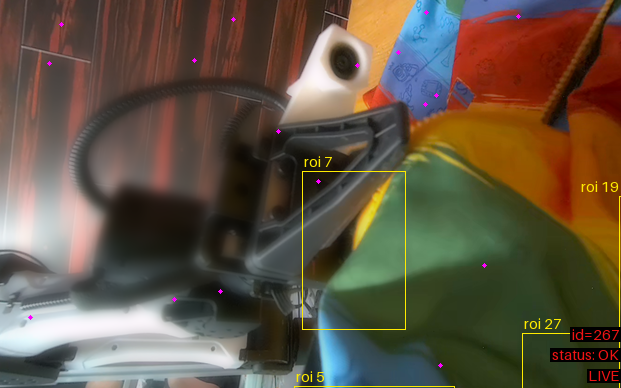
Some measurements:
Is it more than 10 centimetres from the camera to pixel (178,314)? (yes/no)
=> yes
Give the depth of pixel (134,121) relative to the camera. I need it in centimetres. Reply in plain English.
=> Pixel (134,121) has a depth from the camera of 67.6 centimetres.
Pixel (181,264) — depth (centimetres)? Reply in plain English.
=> Judging by eye, pixel (181,264) is 20.3 centimetres from the camera.
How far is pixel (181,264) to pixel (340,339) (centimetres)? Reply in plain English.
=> The distance separating pixel (181,264) and pixel (340,339) is roughly 15.5 centimetres.
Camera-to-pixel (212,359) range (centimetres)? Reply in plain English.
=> The z-distance from the camera to pixel (212,359) is 42.2 centimetres.
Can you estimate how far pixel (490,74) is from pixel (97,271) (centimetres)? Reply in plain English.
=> A straight line from pixel (97,271) to pixel (490,74) would be 29.3 centimetres long.
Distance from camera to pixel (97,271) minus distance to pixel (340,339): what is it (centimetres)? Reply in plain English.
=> The distance from the camera to pixel (97,271) exceeds that to pixel (340,339) by 11.9 centimetres.
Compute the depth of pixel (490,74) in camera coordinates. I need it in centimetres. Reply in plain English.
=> The distance between the lens and pixel (490,74) is 22.6 centimetres.
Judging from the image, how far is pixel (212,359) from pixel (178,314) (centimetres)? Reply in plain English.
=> The actual distance between pixel (212,359) and pixel (178,314) is close to 18.8 centimetres.
